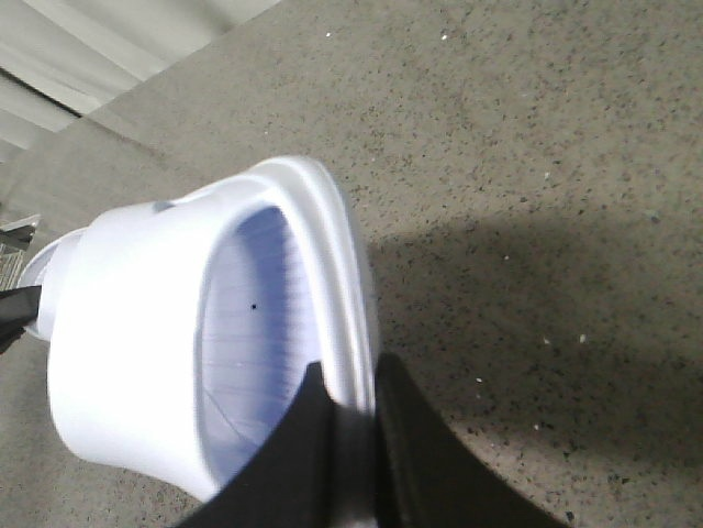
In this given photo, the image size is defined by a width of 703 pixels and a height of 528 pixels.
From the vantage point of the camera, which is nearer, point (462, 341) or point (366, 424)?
point (366, 424)

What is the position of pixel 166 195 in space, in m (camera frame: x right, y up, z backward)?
(-0.203, 0.061, -0.577)

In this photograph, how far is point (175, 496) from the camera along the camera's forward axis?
0.376 m

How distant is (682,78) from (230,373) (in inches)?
9.35

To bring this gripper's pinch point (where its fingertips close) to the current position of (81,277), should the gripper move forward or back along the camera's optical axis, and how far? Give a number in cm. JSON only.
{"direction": "forward", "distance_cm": 2.7}

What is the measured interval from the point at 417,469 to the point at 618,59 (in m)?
0.268

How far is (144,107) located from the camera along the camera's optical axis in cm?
72.8

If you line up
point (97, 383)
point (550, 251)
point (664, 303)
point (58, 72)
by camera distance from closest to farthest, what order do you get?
point (97, 383), point (664, 303), point (550, 251), point (58, 72)

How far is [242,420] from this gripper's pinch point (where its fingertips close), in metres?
0.047

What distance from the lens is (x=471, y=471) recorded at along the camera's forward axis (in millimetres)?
73

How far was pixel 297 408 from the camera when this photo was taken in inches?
3.63

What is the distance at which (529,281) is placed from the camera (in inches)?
10.21

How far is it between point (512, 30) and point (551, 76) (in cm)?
5.2

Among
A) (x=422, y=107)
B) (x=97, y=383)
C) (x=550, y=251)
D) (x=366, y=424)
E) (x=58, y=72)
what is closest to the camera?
(x=366, y=424)

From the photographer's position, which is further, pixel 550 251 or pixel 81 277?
pixel 550 251

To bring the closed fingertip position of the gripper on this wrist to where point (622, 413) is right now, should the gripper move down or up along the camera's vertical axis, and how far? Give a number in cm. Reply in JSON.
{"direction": "down", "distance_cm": 3.1}

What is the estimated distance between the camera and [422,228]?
31.8 centimetres

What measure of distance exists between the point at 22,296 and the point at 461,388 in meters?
0.363

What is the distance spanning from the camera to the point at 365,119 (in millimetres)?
395

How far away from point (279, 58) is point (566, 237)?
0.365 m

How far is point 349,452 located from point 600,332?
17.4cm

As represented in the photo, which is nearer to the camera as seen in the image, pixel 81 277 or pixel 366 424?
pixel 366 424

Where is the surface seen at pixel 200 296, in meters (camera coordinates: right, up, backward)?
(-0.034, -0.010, -0.118)

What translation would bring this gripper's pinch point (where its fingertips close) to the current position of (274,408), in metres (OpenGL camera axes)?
(-0.023, -0.011, -0.030)

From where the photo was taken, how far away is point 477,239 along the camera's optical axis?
289 millimetres

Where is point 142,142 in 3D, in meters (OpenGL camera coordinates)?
(-0.270, 0.139, -0.685)

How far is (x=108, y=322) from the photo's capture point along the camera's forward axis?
131 millimetres
